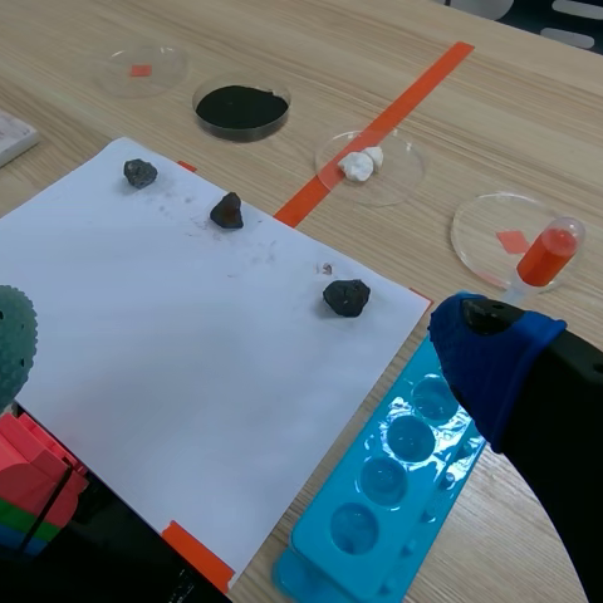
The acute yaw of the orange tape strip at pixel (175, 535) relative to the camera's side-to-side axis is 35 deg.
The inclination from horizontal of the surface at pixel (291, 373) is 1 deg.
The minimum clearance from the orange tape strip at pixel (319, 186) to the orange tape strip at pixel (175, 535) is 222 millimetres.
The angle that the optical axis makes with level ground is 56 deg.
